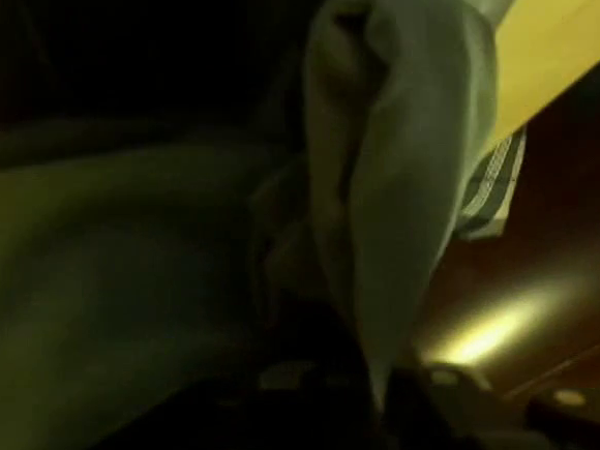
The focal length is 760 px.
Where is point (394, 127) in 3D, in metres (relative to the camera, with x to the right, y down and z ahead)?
(0.015, -0.015, 0.124)

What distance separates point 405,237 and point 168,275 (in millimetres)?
46

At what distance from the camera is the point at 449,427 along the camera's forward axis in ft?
0.38

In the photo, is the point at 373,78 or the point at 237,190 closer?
the point at 373,78

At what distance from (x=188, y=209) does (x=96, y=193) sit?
0.02m

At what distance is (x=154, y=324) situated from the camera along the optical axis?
0.14 meters

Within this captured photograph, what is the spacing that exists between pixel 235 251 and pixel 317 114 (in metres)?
0.03

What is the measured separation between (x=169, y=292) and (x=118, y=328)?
12mm

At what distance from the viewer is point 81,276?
5.44 inches

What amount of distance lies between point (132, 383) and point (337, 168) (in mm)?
52

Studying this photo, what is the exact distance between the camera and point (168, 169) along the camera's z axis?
0.15 metres

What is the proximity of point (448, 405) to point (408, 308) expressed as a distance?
16 millimetres

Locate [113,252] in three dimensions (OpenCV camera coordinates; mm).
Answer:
(-36, 5, 141)

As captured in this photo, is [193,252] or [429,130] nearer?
[429,130]

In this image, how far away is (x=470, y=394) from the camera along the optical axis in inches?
5.02

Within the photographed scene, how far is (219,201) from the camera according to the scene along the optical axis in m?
0.15

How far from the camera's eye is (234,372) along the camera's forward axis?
13.8cm

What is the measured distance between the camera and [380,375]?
0.413 feet

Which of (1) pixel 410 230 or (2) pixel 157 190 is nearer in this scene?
(1) pixel 410 230

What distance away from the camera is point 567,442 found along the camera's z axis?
11.9 centimetres

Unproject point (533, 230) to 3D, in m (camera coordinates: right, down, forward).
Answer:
(0.429, 0.012, 1.489)
